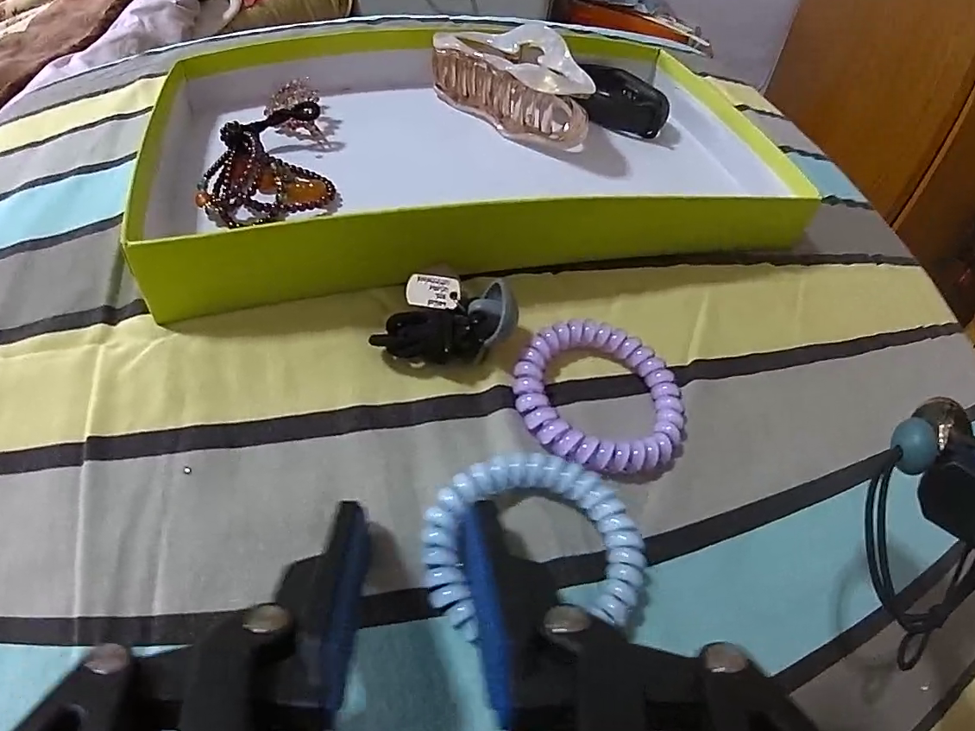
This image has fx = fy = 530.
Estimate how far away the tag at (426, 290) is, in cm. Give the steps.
Actual span ≈ 1.6 cm
Edges: (405, 288), (460, 295)
Span in pixels = √((460 − 405)² + (295 − 288)²) = 55 px
Distance from the camera = focal length × actual span ÷ span in pixels = 530 × 1.6 ÷ 55 = 15.4 cm
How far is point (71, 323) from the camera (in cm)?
15.7
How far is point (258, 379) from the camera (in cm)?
14.9
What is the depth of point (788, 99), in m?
0.914
